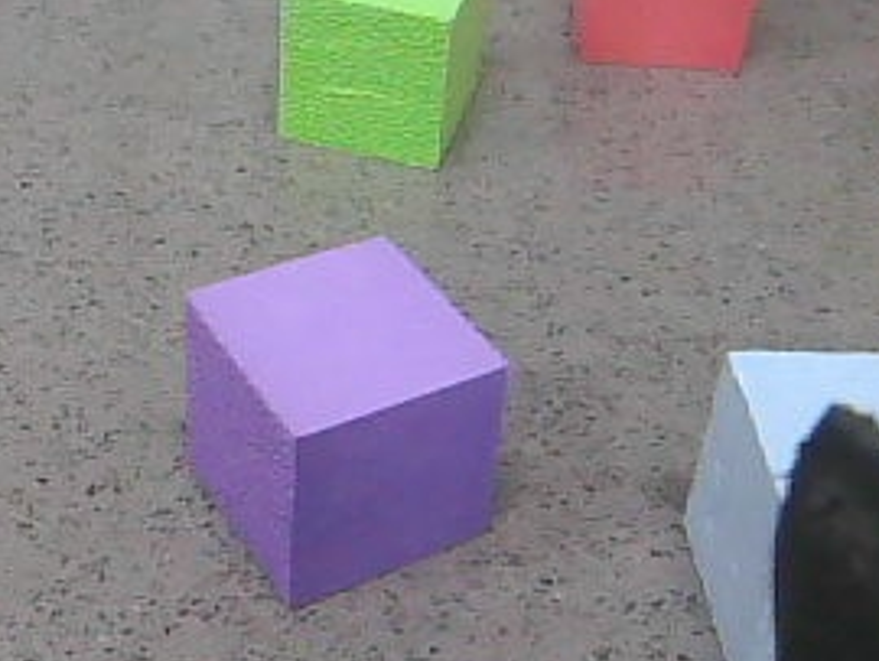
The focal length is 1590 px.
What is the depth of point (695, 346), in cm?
48.7
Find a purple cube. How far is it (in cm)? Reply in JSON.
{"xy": [346, 392], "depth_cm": 37.7}
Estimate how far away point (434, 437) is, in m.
0.39
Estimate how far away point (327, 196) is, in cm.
54.8
